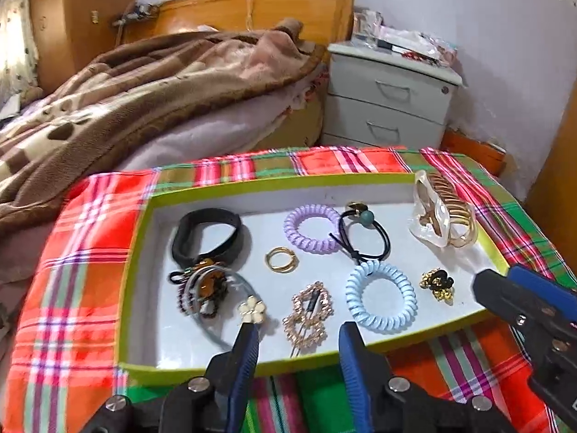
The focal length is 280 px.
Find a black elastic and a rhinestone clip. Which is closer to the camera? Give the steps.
Black elastic: pixel (361, 236), depth ≈ 23.4 cm
Rhinestone clip: pixel (308, 316), depth ≈ 18.1 cm
Depths: 18.1 < 23.4
Closer to the camera: rhinestone clip
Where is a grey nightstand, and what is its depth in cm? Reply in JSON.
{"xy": [389, 102], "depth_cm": 71.7}
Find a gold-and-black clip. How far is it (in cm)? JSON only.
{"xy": [438, 285], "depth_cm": 19.4}
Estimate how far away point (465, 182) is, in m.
0.31
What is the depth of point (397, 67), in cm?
63.3
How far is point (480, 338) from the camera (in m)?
0.17
